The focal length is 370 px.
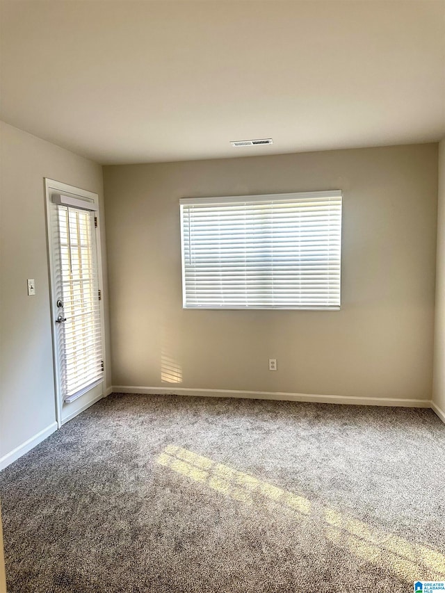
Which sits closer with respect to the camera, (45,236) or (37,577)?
(37,577)

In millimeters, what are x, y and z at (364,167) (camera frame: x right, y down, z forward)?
(1382, -1251, 3611)

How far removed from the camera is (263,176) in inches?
150

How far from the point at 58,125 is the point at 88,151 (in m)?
0.73

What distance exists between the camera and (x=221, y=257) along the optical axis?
3.97m

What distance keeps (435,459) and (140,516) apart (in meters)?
2.13

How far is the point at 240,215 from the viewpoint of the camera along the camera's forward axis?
12.8 feet

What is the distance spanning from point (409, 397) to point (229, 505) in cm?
236

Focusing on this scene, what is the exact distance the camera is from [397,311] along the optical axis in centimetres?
366

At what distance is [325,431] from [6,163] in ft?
10.9

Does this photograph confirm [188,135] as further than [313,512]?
Yes

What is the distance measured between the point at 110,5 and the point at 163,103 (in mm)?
914

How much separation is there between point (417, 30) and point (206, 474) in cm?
281

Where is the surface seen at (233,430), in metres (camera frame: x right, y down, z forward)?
(0.10, 1.18, 3.26)

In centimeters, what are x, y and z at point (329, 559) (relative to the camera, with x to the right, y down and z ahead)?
(53, 130, 184)

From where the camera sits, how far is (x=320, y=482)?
2.47 m

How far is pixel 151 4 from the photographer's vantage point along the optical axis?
152 centimetres

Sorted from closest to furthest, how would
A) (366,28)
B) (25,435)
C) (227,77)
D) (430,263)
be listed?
(366,28) → (227,77) → (25,435) → (430,263)

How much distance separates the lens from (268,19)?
5.32 ft

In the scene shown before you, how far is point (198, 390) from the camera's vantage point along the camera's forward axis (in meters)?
4.12

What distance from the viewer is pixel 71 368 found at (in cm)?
353

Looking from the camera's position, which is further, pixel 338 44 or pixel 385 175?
pixel 385 175

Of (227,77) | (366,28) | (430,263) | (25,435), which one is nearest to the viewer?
(366,28)
